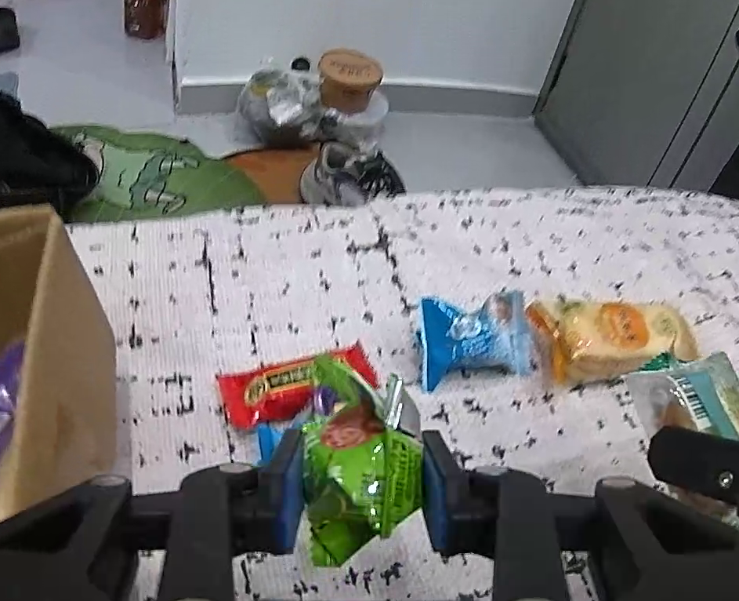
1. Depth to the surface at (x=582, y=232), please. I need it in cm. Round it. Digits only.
37
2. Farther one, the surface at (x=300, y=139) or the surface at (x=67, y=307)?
surface at (x=300, y=139)
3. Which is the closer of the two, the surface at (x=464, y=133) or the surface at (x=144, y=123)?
surface at (x=144, y=123)
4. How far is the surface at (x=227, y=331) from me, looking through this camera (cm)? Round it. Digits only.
28
